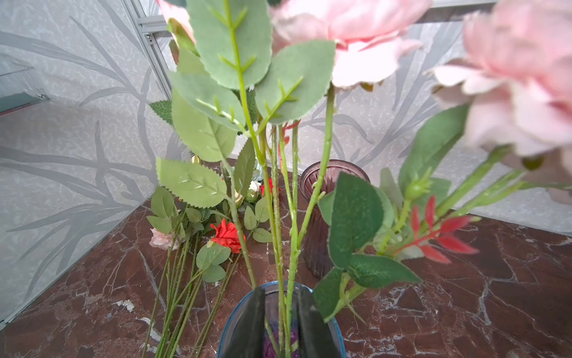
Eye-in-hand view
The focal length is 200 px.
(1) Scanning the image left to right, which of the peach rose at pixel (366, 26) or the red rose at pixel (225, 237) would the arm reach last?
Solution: the peach rose
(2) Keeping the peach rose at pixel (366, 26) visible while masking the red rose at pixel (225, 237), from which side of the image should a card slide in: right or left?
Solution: left
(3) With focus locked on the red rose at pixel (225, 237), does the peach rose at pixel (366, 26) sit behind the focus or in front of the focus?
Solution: in front of the focus
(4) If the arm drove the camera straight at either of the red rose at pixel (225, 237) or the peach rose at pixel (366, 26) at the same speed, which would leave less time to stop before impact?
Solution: the peach rose
